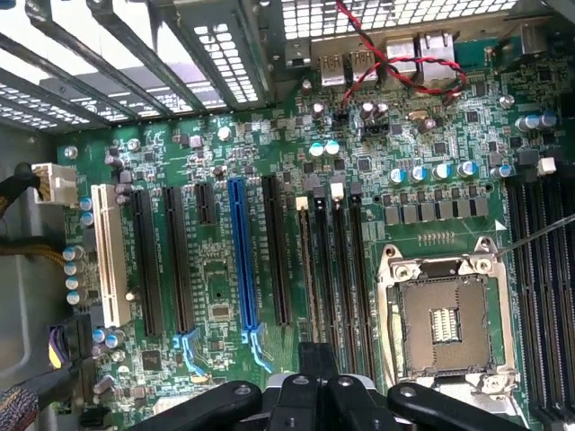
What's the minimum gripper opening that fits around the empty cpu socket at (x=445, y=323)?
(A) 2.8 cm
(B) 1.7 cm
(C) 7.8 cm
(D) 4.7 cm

(D) 4.7 cm

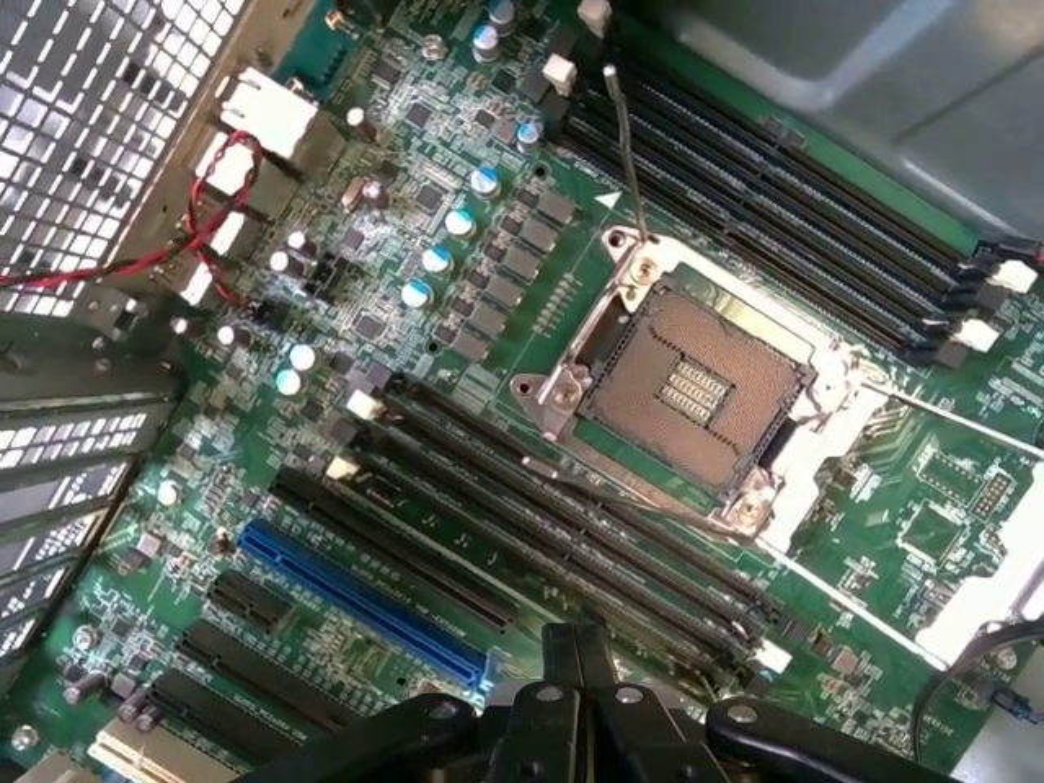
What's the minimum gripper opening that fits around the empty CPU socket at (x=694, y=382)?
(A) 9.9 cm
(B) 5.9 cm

(B) 5.9 cm

